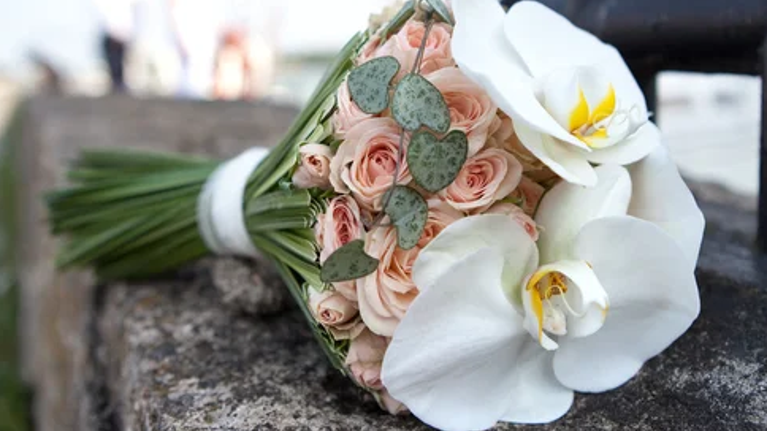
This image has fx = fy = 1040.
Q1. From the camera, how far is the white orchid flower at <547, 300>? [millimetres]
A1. 336 millimetres or so.

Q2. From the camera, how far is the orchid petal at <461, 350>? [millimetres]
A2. 328 millimetres or so.

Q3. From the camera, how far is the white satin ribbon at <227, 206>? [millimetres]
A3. 454 millimetres or so.

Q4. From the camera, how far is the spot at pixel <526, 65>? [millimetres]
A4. 353 millimetres or so.

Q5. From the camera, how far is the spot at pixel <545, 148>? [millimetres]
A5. 338 millimetres or so.

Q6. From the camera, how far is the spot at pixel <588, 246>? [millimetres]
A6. 336 millimetres or so.

